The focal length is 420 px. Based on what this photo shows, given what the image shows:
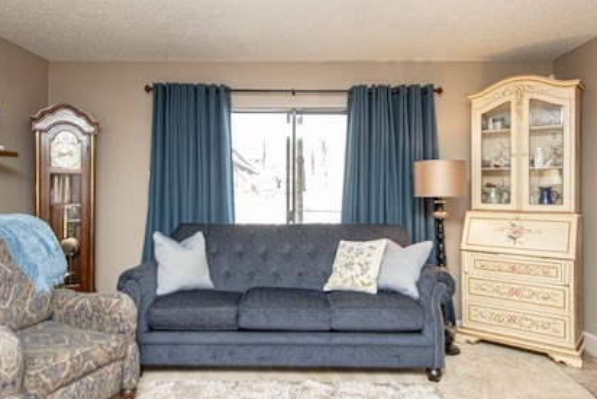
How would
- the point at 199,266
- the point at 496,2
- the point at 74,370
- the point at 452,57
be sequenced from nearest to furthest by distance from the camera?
the point at 74,370 < the point at 496,2 < the point at 199,266 < the point at 452,57

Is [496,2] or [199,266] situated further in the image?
[199,266]

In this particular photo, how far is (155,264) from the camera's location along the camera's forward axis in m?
3.09

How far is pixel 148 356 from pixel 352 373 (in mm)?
1367

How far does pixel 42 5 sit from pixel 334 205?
2.71 m

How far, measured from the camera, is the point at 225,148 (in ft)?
12.8

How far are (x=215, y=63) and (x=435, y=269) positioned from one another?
272cm

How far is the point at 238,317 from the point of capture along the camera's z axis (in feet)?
9.30

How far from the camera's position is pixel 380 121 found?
3.80 meters

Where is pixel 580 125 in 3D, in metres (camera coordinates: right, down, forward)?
(2.30, -0.60, 3.31)

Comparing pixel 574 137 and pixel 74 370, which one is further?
pixel 574 137

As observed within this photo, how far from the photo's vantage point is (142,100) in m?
4.03

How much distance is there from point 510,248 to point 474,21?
1.75 metres

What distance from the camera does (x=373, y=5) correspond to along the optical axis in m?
2.73

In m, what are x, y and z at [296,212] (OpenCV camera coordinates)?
(-0.01, 0.12, 4.05)

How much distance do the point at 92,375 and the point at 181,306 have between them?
0.68m

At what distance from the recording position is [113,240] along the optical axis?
4.04 meters

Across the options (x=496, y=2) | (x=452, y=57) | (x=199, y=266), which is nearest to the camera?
(x=496, y=2)

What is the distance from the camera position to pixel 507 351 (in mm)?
3256

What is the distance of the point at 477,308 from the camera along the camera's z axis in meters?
3.42

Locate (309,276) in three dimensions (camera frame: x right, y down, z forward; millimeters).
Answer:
(92, 597, 3304)

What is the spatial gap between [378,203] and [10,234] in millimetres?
2712

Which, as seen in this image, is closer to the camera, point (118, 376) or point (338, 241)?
point (118, 376)
